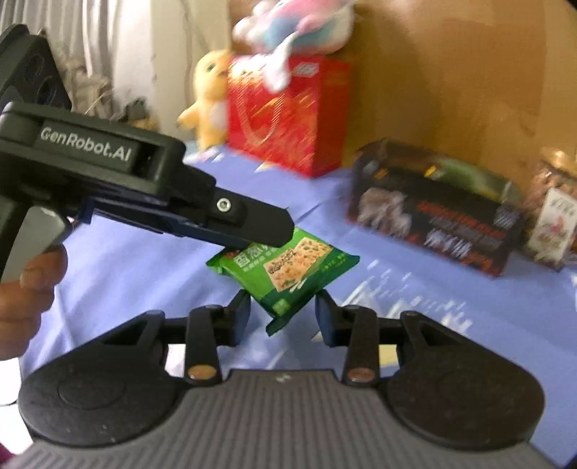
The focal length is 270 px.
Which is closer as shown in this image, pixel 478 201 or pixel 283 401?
pixel 283 401

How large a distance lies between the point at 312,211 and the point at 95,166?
27.7 centimetres

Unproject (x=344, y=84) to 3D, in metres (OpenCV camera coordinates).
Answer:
(0.103, -0.239, 0.385)

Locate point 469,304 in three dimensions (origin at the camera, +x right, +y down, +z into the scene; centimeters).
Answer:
(17.2, 6.8, 19.5)

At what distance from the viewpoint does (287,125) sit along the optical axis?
0.41 meters

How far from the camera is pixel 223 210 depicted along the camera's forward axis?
114mm

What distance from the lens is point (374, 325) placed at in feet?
0.26

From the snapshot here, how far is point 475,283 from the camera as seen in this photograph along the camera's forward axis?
222 millimetres

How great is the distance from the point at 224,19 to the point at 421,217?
662 millimetres

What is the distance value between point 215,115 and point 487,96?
1.674ft

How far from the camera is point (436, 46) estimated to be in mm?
300

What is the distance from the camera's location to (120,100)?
724mm

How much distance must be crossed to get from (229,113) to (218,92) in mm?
52

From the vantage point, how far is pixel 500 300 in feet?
0.65

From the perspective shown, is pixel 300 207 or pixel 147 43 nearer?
pixel 300 207

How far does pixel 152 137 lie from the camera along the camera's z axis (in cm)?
7.3

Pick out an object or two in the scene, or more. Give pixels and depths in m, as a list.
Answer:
- red box (289,115): 0.404 m
- black box (433,217): 0.251 m

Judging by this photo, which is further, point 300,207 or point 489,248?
point 300,207
